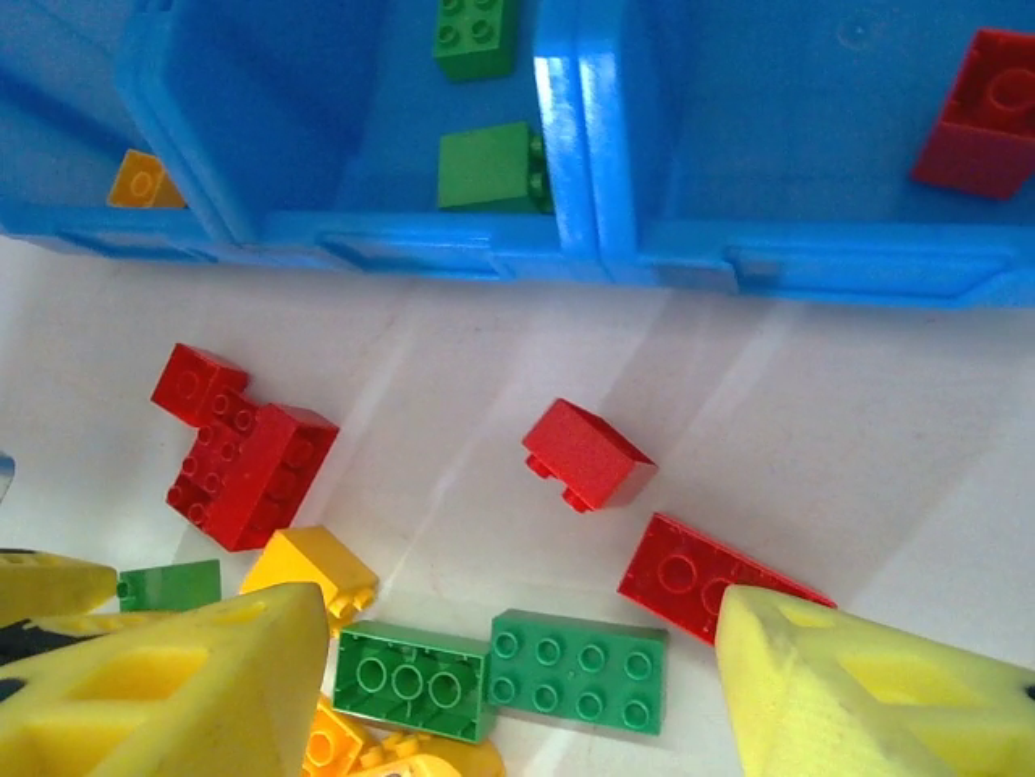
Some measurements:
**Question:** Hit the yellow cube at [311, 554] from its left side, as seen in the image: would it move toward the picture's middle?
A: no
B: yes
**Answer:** B: yes

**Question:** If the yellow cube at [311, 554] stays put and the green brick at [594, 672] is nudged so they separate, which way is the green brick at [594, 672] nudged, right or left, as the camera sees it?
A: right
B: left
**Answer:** A: right

